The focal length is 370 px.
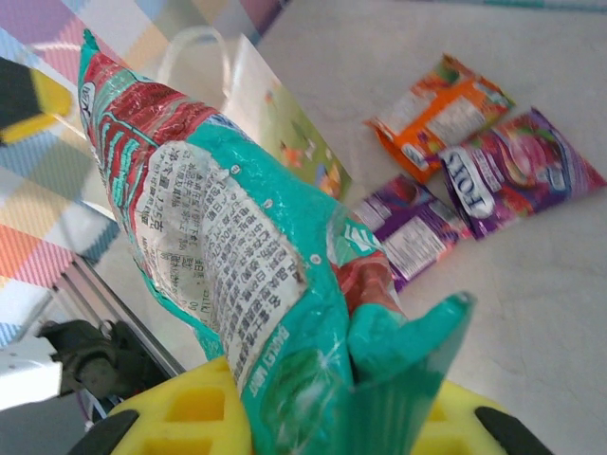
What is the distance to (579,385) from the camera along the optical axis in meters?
0.35

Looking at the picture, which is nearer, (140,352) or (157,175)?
(157,175)

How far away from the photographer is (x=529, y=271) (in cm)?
40.1

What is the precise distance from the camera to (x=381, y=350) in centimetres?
5.3

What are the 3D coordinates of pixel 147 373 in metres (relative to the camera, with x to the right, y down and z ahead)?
(-0.220, 0.210, 0.536)

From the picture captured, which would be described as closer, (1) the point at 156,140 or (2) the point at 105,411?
(1) the point at 156,140

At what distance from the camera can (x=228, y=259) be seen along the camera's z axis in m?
0.07

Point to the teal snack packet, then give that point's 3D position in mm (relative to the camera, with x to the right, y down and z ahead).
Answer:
(218, 246), at (-15, 3, 71)

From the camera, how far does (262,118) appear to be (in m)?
0.34

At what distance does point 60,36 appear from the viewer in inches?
22.66

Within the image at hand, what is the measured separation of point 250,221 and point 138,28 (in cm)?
73.7

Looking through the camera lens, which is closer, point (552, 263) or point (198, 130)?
point (198, 130)

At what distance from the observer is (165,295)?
0.10 m

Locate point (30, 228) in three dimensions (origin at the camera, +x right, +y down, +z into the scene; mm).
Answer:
(-480, 0, 660)

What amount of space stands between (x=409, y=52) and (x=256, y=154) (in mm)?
613

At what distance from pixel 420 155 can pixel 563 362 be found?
278 millimetres

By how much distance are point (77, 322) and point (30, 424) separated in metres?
0.25

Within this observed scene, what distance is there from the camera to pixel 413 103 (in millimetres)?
520
